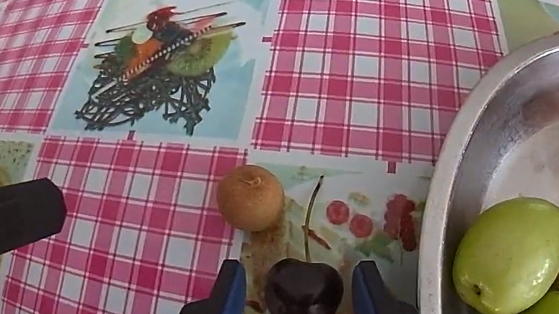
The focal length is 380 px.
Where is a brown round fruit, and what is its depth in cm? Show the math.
Location: (251, 193)
Opposite edges: (217, 198), (284, 198)
Size in pixels = 284 − 217 = 67 px
Physical size ≈ 2.5 cm
Depth = focal length × physical size ÷ size in pixels = 380 × 2.5 ÷ 67 = 14.2 cm
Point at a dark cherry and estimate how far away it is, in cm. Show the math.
Location: (303, 294)
Opposite edges: (264, 292), (340, 302)
Size in pixels = √((340 − 264)² + (302 − 292)²) = 77 px
Physical size ≈ 2.7 cm
Depth = focal length × physical size ÷ size in pixels = 380 × 2.7 ÷ 77 = 13.3 cm
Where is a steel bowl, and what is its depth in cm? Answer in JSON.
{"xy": [520, 134], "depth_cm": 15.2}
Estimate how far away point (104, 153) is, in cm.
17.4
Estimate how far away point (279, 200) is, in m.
0.141
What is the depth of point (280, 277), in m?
0.129
